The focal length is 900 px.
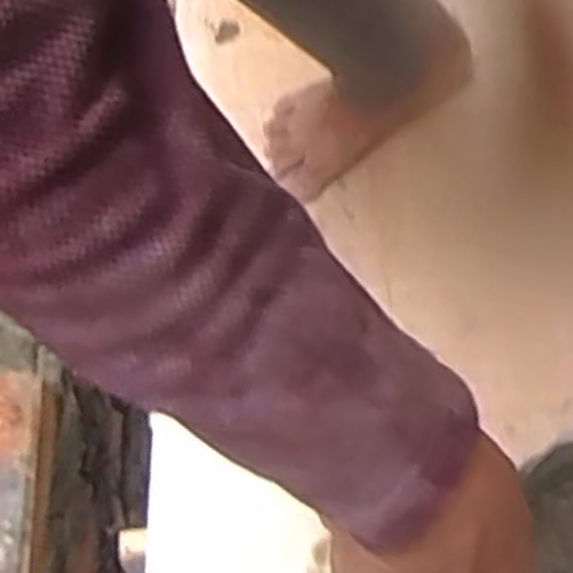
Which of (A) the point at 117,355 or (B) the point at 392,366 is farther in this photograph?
(B) the point at 392,366

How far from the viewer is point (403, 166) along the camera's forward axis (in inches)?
32.78

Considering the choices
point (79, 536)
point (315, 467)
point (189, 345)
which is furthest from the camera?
point (79, 536)

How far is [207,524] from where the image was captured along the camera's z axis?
73.7 cm

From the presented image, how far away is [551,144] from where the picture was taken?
0.82 meters

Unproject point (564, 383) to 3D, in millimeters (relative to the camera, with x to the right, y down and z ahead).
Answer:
(233, 81, 726)

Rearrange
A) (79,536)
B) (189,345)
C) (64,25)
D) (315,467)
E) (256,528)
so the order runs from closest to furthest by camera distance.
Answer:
1. (64,25)
2. (189,345)
3. (315,467)
4. (256,528)
5. (79,536)

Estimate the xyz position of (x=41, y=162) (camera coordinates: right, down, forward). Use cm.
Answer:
(-5.8, -3.0, 22.8)

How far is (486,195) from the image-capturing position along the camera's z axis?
815 mm

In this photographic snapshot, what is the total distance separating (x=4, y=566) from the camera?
703 millimetres

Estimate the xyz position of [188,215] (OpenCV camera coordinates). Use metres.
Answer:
(-0.026, -0.019, 0.252)

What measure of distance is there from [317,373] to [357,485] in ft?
0.14

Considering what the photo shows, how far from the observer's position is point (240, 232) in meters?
0.26

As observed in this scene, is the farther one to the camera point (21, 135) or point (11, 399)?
point (11, 399)

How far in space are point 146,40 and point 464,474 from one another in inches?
6.85

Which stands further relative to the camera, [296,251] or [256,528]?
[256,528]

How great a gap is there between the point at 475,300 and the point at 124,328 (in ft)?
1.86

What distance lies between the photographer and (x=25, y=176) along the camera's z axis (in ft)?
0.75

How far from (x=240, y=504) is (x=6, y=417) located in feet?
0.64

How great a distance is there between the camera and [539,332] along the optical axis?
2.473 feet

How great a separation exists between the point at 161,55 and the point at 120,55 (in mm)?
17

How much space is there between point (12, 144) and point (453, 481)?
6.90 inches

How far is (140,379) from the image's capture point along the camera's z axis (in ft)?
0.88
